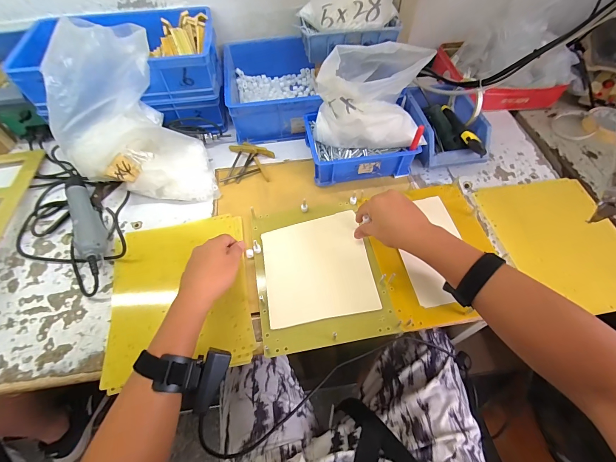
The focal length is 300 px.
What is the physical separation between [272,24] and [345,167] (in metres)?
0.411

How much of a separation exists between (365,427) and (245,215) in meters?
0.397

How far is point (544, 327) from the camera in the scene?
305 millimetres

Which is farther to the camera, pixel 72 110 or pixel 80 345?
pixel 72 110

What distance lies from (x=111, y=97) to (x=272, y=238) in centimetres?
35.0

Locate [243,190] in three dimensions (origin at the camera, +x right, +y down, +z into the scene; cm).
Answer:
(-12.3, -7.8, 58.1)

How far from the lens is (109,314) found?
1.481ft

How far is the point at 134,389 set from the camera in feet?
1.032

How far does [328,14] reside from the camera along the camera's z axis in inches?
22.62

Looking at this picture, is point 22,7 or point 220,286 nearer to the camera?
point 220,286

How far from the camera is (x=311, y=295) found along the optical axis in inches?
18.48

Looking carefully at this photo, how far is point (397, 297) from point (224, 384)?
13.66 inches

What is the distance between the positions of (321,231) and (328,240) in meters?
0.021

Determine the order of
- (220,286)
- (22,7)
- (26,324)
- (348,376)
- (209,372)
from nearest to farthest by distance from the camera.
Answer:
(209,372) < (220,286) < (26,324) < (22,7) < (348,376)

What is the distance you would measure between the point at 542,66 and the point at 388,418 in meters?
0.788

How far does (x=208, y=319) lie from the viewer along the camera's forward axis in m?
0.438

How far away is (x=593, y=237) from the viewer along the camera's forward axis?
0.509m

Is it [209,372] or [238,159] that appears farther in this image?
[238,159]

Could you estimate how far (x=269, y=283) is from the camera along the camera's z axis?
18.58 inches

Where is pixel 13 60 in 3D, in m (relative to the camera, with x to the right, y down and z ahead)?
(-0.521, -0.301, 0.537)

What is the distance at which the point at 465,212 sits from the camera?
0.545 meters

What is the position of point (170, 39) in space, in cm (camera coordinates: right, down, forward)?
(-26.0, -36.4, 57.7)

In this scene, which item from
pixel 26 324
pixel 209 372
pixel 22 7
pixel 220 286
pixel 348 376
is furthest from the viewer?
pixel 348 376
